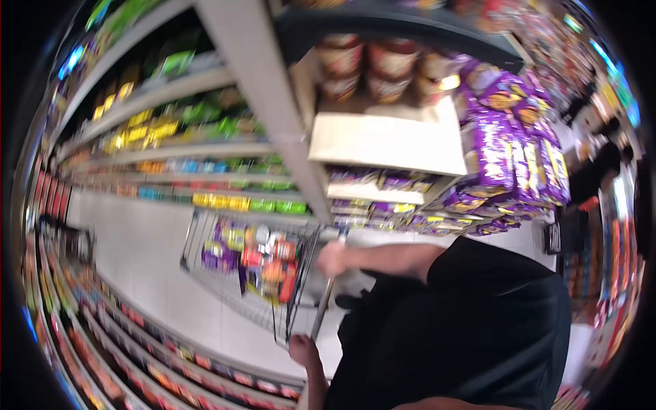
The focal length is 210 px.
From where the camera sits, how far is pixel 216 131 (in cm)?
56.2

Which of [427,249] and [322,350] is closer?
[427,249]

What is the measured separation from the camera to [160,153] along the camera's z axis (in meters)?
0.71

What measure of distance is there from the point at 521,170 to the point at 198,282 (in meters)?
1.38

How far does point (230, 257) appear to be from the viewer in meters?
1.00

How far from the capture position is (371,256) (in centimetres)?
54.1

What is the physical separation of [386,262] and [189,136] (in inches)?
29.53

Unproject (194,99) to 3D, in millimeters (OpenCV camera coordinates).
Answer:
(-348, -276, 402)

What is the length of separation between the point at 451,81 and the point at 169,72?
0.75m

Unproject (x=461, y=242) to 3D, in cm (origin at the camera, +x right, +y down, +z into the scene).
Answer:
(23.3, 6.4, 31.8)

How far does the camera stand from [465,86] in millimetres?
450

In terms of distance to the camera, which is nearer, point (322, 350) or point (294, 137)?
point (294, 137)

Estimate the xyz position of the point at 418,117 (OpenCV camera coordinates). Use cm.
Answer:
(26.6, -27.3, 56.1)

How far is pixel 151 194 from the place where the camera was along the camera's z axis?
1.35 m

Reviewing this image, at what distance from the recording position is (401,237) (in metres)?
1.53

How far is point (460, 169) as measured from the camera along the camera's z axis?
1.673ft

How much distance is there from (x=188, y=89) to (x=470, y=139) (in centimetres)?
75.5

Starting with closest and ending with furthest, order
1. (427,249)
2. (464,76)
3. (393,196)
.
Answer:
(427,249) < (464,76) < (393,196)

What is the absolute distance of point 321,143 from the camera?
0.55m

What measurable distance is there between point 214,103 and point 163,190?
135.9cm

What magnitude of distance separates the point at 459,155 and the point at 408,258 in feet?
1.12

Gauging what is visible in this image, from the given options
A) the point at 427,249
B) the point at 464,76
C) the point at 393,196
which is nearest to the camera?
the point at 427,249
